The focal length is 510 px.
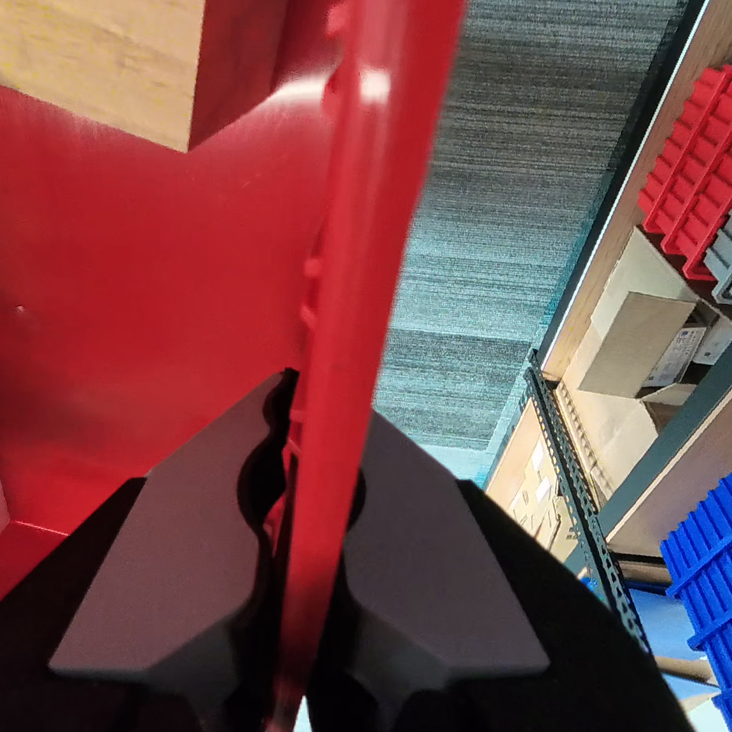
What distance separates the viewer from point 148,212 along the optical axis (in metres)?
0.14

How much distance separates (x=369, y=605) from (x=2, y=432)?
0.638 feet

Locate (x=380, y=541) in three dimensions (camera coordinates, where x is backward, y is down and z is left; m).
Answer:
(-0.080, 0.029, -0.002)

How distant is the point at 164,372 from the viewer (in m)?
0.17

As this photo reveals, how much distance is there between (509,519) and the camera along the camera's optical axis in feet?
0.29

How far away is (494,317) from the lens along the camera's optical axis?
1.48m

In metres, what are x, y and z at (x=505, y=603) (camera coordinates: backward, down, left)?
(-0.072, 0.034, -0.019)

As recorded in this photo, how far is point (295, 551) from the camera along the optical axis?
0.06 m

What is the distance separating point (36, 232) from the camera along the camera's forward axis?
0.14m

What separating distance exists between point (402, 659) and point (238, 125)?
0.12m

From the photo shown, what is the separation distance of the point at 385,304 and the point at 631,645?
0.06m

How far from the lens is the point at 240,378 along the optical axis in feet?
0.54

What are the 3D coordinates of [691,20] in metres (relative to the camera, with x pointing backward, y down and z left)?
(-1.041, -0.578, -0.545)

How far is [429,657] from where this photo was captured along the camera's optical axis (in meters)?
0.06

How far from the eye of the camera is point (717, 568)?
88.9 cm
